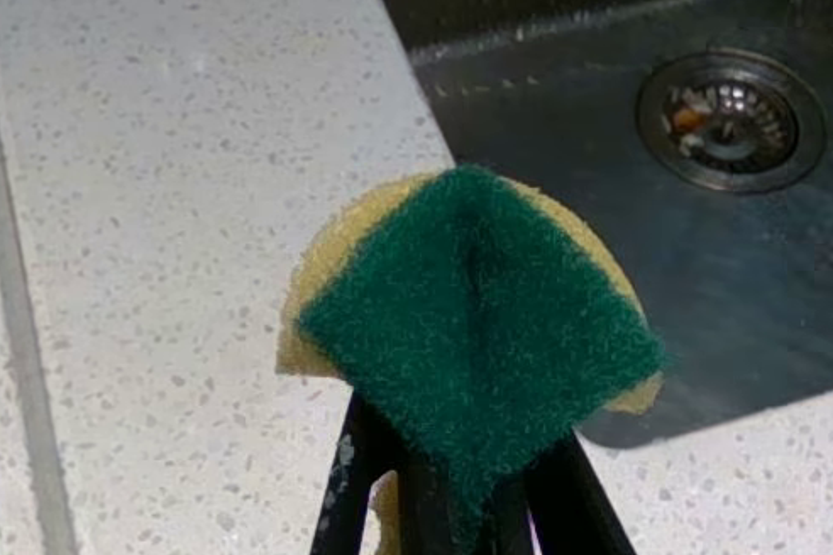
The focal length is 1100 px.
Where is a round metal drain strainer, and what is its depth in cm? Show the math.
Pixel: (733, 129)
Edges: (639, 121), (823, 121)
Span in the image = 823 − 639 = 184 px
Actual span ≈ 11.8 cm
Depth = focal length × actual span ÷ span in the image = 1100 × 11.8 ÷ 184 = 70.5 cm
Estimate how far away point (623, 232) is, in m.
0.658
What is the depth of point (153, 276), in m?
0.370
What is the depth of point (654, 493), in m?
0.331
